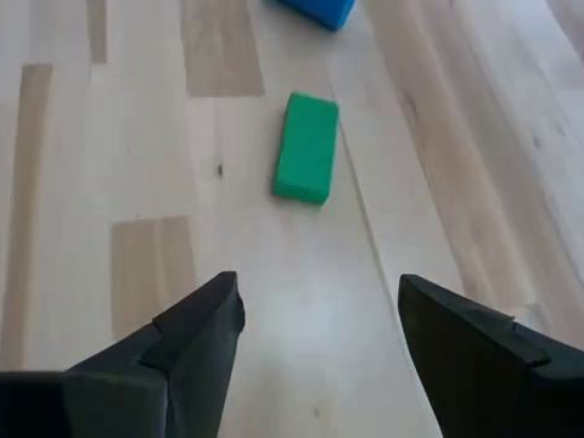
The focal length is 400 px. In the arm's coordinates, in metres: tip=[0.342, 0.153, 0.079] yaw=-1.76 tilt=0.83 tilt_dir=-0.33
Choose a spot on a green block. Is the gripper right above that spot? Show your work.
Green block: pixel (305, 162)
Spot straight below the gripper: (281, 341)
Gap right in the picture ≈ 0.010 m
Gap up in the picture ≈ 0.090 m
Picture right, in the arm's axes = (cos(yaw), sin(yaw)) = (cos(-1.76), sin(-1.76)) = (-0.188, -0.982)
Picture up, in the arm's axes = (-sin(yaw), cos(yaw)) = (0.982, -0.188)
Move = gap right * picture right + gap up * picture up = 0.010 * (-0.188, -0.982) + 0.090 * (0.982, -0.188) = (0.086, -0.027) m
Target = tip + move = (0.342, 0.153) + (0.086, -0.027) = (0.428, 0.126) m
Length of the move = sqrt(0.086^2 + (-0.027)^2) = 0.090 m
Lined up (within 0.02 m)? 0.090 >= 0.02, so no
